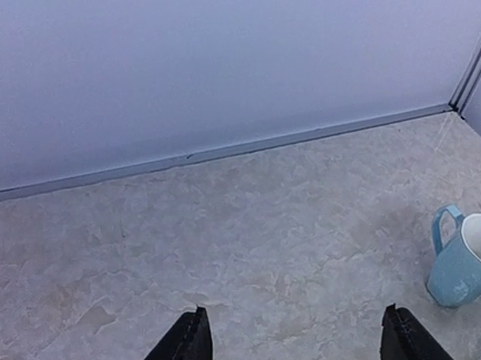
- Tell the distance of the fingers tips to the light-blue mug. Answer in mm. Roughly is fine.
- About 355 millimeters from the light-blue mug.
